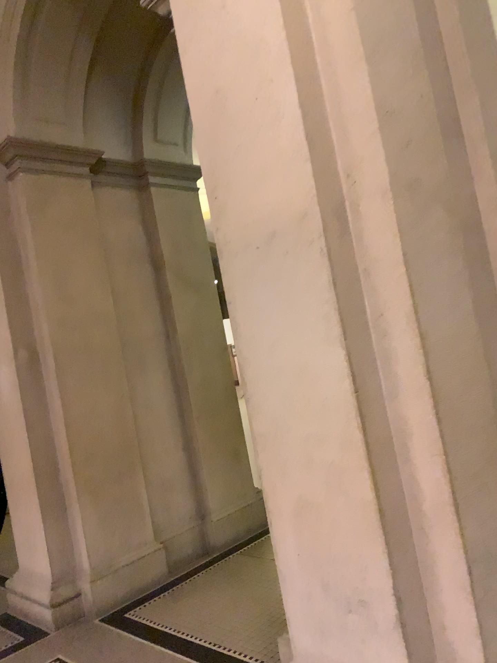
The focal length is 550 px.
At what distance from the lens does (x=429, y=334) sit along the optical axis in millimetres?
2078

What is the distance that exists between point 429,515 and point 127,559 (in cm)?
258

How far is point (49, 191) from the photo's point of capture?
391 centimetres

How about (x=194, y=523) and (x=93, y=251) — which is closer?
(x=93, y=251)

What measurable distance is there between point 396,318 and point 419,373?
8.0 inches

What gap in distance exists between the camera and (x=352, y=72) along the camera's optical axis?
198 centimetres

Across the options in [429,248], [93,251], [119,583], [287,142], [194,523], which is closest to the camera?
[287,142]

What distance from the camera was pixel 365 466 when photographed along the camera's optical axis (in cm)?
188

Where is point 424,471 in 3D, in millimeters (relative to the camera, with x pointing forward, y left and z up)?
(1925, -618, -513)

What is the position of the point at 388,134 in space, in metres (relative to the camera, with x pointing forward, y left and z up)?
(1.99, -0.51, 0.68)

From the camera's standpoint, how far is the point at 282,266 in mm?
2039

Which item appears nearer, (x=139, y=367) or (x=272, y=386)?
(x=272, y=386)

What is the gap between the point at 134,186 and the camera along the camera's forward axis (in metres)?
4.57

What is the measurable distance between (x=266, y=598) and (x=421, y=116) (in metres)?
2.85

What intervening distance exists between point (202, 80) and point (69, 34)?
2.16 meters

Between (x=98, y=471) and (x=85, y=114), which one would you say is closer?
(x=98, y=471)

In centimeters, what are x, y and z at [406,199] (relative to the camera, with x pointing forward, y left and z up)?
(201, -58, 45)

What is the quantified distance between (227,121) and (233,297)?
0.69m

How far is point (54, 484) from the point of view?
3.74m

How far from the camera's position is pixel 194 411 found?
4.55 meters

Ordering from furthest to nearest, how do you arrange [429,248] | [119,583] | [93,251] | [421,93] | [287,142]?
[93,251] > [119,583] > [421,93] > [429,248] > [287,142]

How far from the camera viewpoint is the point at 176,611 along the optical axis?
11.4ft

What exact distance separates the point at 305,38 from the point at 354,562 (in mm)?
1895
